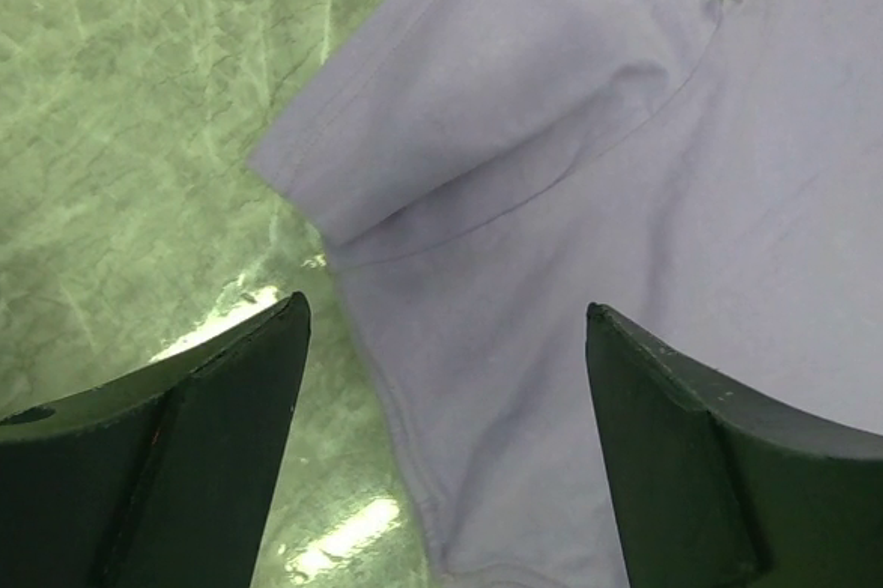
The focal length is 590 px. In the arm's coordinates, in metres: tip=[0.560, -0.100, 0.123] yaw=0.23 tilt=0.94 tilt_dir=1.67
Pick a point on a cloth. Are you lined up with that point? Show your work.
Cloth: pixel (552, 131)
Going straight down, the gripper lands at: (413, 297)
Error right in the picture: about 0.060 m
Error up in the picture: about 0.073 m
Picture right, in the arm's axes = (cos(yaw), sin(yaw)) = (cos(0.23), sin(0.23)) = (0.974, 0.228)
Picture up, in the arm's axes = (-sin(yaw), cos(yaw)) = (-0.228, 0.974)
Move = error right * picture right + error up * picture up = 0.060 * (0.974, 0.228) + 0.073 * (-0.228, 0.974) = (0.042, 0.085) m
Goal = tip + move = (0.560, -0.100) + (0.042, 0.085) = (0.602, -0.015) m
Distance to move = sqrt(0.042^2 + 0.085^2) = 0.095 m
Lined up (within 0.02 m)? 0.095 >= 0.02, so no
